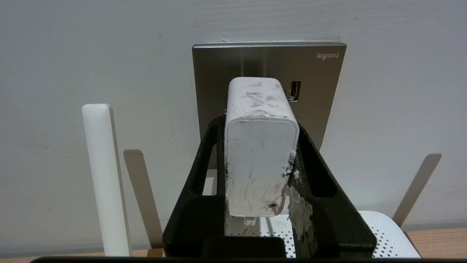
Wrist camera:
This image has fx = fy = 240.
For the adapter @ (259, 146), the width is 31 mm.
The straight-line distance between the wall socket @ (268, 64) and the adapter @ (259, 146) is 61 mm.
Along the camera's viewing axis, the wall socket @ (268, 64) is 140 mm out.
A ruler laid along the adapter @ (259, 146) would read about 73 mm.
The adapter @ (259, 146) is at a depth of 102 mm.
